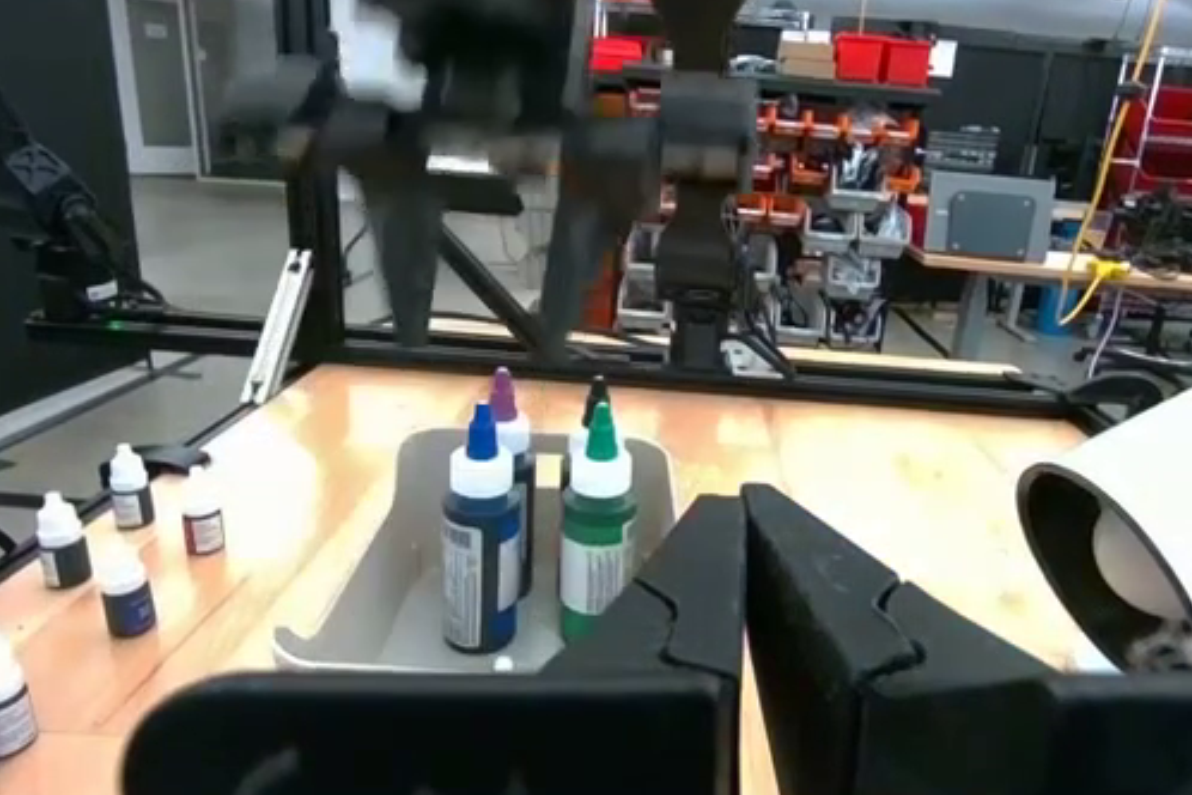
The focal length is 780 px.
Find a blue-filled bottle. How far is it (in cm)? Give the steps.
Location: (482, 504)
Opposite edges: (482, 403), (482, 652)
Apparent size = 652 - 403 = 249 px
Actual size ≈ 11.6 cm
Distance = focal length × actual size / apparent size = 780 × 11.6 / 249 = 36.3 cm
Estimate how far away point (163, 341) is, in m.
0.743
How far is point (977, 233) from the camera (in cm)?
221.0
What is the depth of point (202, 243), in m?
3.507
